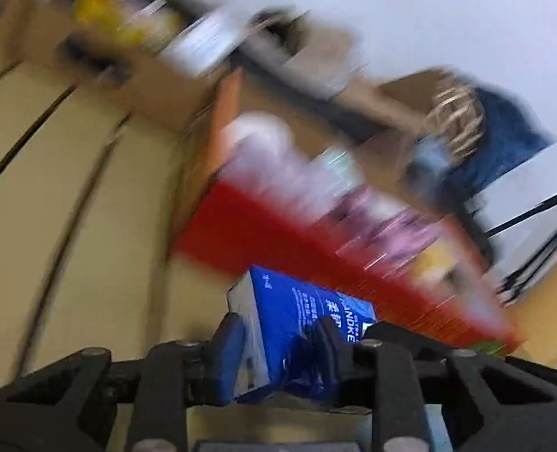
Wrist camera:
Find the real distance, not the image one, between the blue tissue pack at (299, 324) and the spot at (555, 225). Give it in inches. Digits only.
58.5
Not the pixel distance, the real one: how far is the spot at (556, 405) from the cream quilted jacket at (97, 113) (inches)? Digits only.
not visible
